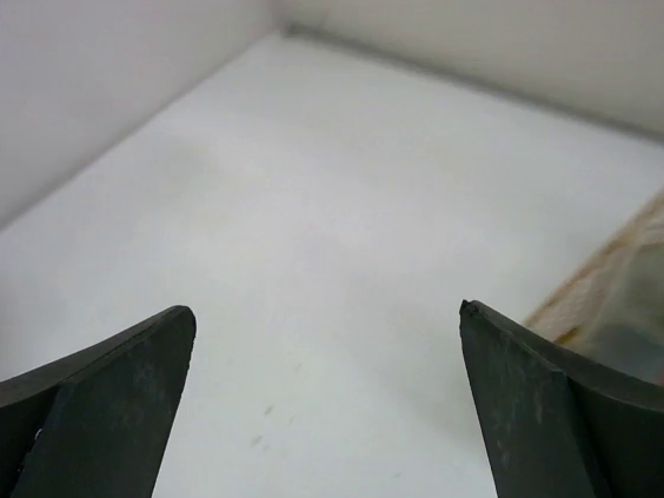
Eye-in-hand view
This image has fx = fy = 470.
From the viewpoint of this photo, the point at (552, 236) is 470 millimetres away.
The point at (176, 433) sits 435 millimetres from the camera.
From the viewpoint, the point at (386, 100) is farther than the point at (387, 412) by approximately 262 millimetres.
